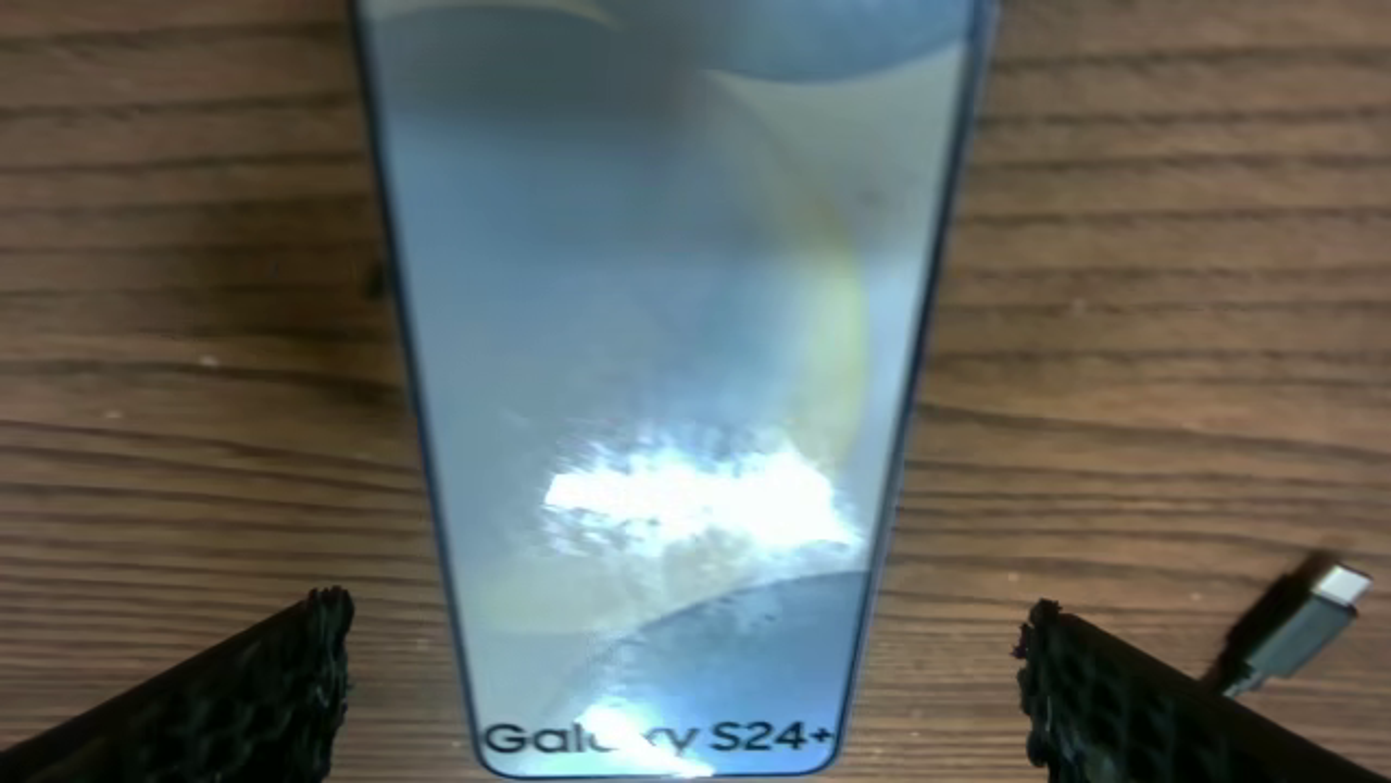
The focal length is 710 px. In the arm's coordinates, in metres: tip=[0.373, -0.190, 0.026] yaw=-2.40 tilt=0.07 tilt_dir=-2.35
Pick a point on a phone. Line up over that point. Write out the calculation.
Phone: pixel (677, 373)
Spot straight below the gripper: (681, 528)
Error right in the picture ≈ -0.001 m
Error up in the picture ≈ 0.028 m
Picture right, in the arm's axes = (cos(yaw), sin(yaw)) = (cos(-2.40), sin(-2.40)) = (-0.737, -0.675)
Picture up, in the arm's axes = (-sin(yaw), cos(yaw)) = (0.675, -0.737)
Move = error right × picture right + error up × picture up = -0.001 × (-0.737, -0.675) + 0.028 × (0.675, -0.737) = (0.020, -0.020) m
Target = tip + move = (0.373, -0.190) + (0.020, -0.020) = (0.393, -0.210) m
Length of the move = √(0.020² + (-0.020)²) = 0.028 m
Lined up before moving (within 0.02 m)? 0.028 ≥ 0.02, so no
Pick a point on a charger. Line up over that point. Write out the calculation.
Charger: pixel (1305, 620)
Spot straight below the gripper: (681, 528)
Error right in the picture ≈ 0.124 m
Error up in the picture ≈ -0.029 m
Picture right, in the arm's axes = (cos(yaw), sin(yaw)) = (cos(-2.40), sin(-2.40)) = (-0.737, -0.675)
Picture up, in the arm's axes = (-sin(yaw), cos(yaw)) = (0.675, -0.737)
Move = error right × picture right + error up × picture up = 0.124 × (-0.737, -0.675) + (-0.029) × (0.675, -0.737) = (-0.111, -0.062) m
Target = tip + move = (0.373, -0.190) + (-0.111, -0.062) = (0.262, -0.252) m
Length of the move = √((-0.111)² + (-0.062)²) = 0.127 m
Lined up before moving (within 0.02 m)? 0.127 ≥ 0.02, so no
